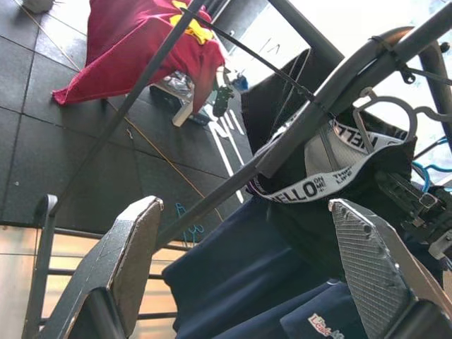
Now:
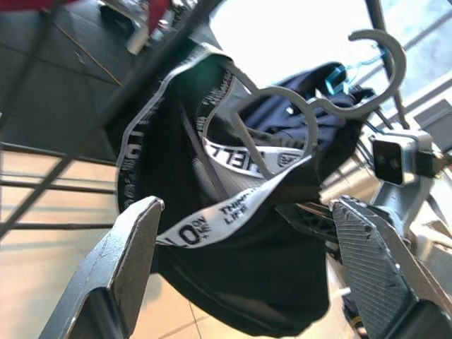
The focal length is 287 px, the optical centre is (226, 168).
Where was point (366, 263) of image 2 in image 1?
on the gripper
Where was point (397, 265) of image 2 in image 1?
on the gripper
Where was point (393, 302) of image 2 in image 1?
on the gripper
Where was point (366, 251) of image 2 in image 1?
on the gripper
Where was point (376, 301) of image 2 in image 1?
on the gripper
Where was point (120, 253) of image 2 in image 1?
on the gripper
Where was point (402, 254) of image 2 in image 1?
on the gripper
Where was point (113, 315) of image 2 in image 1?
on the gripper
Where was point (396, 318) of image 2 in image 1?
on the gripper
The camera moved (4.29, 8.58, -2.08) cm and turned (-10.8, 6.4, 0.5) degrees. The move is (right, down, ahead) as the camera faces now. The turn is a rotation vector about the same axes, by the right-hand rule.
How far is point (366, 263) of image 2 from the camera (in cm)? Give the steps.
In image 1: it moves with the camera, so can't triangulate
Depth ≈ 8.3 cm
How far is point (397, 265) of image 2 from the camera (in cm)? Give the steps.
In image 1: it moves with the camera, so can't triangulate
Depth ≈ 7.0 cm
